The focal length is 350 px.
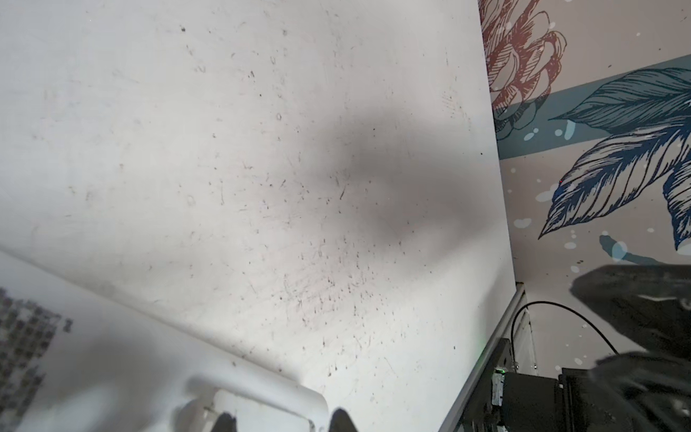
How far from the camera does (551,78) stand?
2.176ft

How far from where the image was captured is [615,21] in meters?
0.614

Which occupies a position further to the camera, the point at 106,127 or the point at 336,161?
the point at 336,161

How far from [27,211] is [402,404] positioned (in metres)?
0.265

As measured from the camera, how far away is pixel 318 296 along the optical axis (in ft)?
0.657

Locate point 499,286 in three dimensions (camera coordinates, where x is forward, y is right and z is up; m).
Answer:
(0.570, 0.217, -0.097)

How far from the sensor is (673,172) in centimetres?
60.4

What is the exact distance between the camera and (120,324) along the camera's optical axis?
0.300ft

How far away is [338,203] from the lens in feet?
0.745

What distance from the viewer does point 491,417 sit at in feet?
1.344

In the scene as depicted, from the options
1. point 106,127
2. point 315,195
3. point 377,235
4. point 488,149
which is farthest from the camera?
point 488,149

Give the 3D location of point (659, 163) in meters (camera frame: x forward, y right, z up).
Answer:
(0.610, 0.444, 0.071)

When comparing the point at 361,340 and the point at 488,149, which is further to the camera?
the point at 488,149

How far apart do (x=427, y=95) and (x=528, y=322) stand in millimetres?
506

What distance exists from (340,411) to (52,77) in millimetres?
125

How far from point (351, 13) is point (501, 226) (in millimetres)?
456

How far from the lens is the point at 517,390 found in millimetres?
425

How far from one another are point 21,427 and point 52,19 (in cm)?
10.9

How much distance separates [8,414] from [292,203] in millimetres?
138

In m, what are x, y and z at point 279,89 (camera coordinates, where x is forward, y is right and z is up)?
(0.188, -0.037, 0.063)

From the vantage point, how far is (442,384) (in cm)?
34.7

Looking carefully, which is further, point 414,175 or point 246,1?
point 414,175

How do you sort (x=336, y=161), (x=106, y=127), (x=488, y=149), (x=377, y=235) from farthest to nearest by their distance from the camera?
(x=488, y=149) → (x=377, y=235) → (x=336, y=161) → (x=106, y=127)
